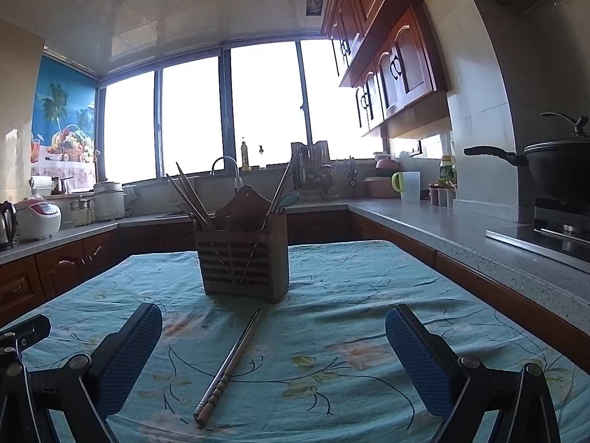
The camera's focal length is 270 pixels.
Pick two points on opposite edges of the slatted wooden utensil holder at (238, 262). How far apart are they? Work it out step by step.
Physical span ~ 15.5 cm
Edges: (199, 264), (288, 256)
Span in pixels = sqrt((288 - 199)**2 + (264 - 256)**2) = 89 px
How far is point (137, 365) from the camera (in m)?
0.078
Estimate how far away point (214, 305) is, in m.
0.409
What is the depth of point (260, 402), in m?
0.196
